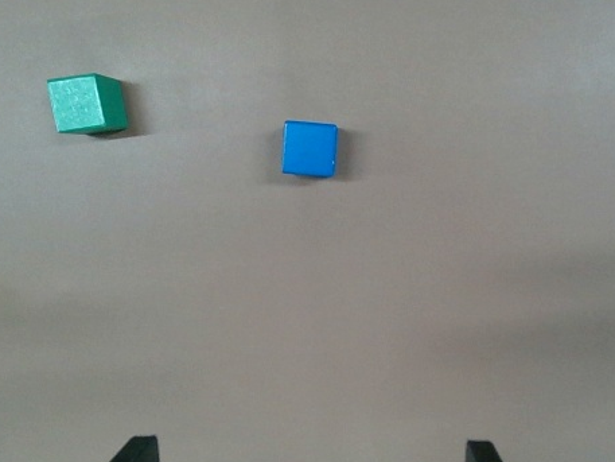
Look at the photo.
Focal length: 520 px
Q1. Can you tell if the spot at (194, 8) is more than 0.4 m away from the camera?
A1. Yep

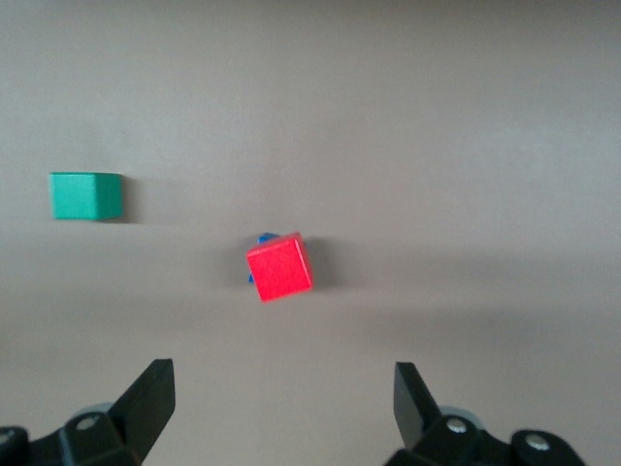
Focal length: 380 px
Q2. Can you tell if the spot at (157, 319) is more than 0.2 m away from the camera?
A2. Yep

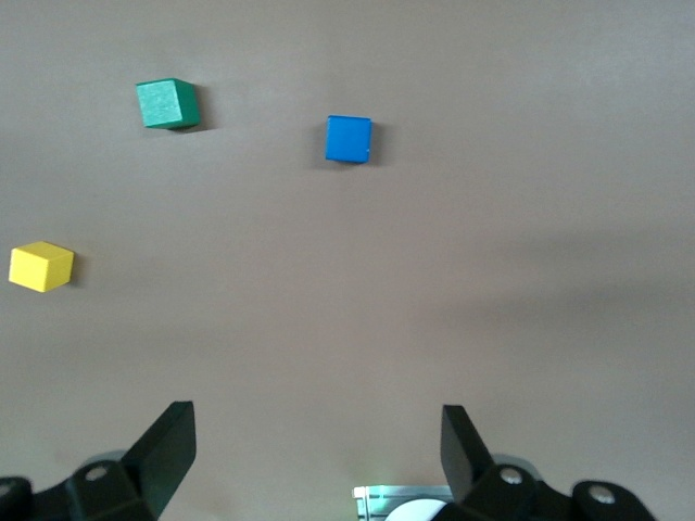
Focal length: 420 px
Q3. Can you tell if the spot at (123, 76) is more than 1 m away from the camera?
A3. Nope

